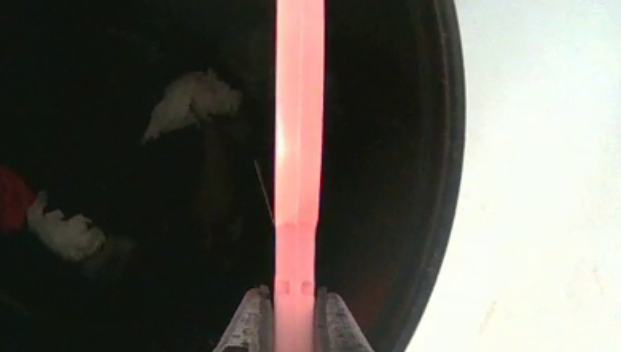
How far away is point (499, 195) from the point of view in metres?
0.455

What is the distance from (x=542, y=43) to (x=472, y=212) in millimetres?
124

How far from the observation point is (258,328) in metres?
0.113

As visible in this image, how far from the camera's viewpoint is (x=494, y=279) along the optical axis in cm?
45.1

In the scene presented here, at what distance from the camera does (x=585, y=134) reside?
468mm

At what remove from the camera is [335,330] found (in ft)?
0.372

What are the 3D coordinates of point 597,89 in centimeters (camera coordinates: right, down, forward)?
(19.5, -5.8, 47.2)

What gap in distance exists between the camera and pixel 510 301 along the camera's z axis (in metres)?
0.451

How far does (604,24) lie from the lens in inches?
18.72

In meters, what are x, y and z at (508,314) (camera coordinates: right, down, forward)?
(0.131, 0.092, 0.450)

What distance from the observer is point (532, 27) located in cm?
46.7

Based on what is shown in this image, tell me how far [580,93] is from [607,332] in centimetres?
16.3

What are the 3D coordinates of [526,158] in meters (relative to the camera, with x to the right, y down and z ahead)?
(0.144, -0.011, 0.460)

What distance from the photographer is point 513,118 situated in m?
0.461
